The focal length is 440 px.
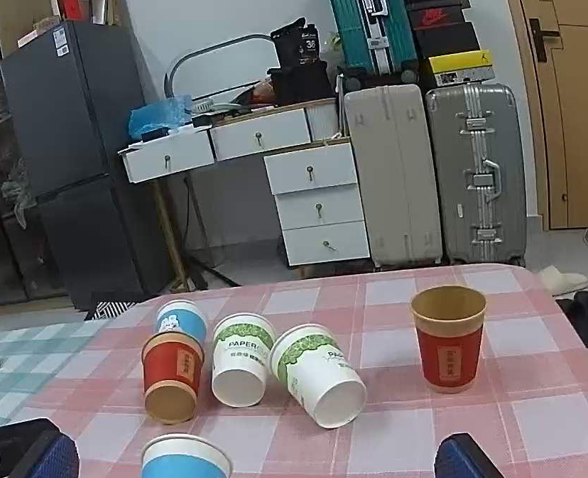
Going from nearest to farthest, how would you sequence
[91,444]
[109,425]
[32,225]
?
[91,444] < [109,425] < [32,225]

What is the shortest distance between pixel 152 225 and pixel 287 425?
6.174 feet

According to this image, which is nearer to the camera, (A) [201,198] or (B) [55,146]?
(B) [55,146]

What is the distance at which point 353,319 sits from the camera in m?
0.562

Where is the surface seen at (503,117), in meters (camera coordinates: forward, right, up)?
(1.463, 0.779, 0.480)

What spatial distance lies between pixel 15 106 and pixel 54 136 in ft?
1.015

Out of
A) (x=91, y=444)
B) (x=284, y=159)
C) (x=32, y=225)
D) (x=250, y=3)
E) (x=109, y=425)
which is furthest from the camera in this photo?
(x=32, y=225)

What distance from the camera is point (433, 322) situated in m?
0.355

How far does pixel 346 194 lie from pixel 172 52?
4.043 ft

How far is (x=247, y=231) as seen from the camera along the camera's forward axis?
92.95 inches

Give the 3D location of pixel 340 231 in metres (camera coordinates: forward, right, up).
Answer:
(1.785, 0.190, 0.031)

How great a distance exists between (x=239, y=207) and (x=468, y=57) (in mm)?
1381

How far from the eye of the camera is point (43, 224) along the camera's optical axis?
78.16 inches

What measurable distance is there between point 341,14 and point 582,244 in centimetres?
150.2

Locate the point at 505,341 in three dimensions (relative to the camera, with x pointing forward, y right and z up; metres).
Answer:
(0.438, 0.238, -0.104)

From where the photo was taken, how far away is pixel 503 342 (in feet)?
1.440

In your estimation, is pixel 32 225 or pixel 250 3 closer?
pixel 250 3

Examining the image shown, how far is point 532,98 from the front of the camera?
1.875m

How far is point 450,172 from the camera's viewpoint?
62.57 inches

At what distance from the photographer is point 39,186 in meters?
1.929

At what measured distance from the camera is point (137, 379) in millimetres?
509

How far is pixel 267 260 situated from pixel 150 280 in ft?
2.043

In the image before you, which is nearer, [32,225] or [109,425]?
[109,425]
